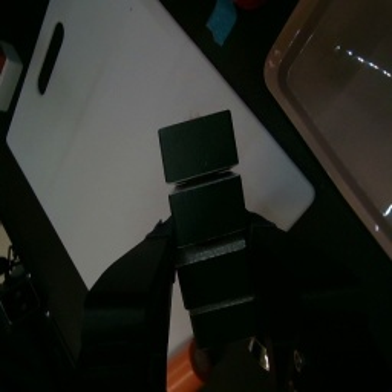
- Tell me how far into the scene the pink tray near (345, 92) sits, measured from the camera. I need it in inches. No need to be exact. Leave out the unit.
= 8
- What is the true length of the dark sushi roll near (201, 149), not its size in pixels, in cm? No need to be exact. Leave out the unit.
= 3
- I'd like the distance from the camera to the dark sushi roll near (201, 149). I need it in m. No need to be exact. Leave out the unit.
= 0.11
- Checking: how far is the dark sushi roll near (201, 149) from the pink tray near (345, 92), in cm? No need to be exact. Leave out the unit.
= 15
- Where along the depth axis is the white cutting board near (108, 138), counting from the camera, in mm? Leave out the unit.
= 302
